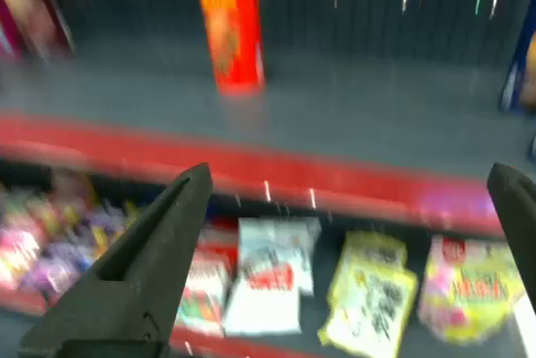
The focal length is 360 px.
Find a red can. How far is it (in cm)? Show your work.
Pixel: (231, 12)
Endpoints: (209, 42), (259, 38)
Span in pixels = √((259 - 209)² + (42 - 38)²) = 50 px
True span ≈ 6.0 cm
Distance = focal length · true span / span in pixels = 360 · 6.0 / 50 = 43.2 cm
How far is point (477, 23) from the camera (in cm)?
52.1
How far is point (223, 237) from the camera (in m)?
0.798
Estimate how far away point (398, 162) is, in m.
0.340
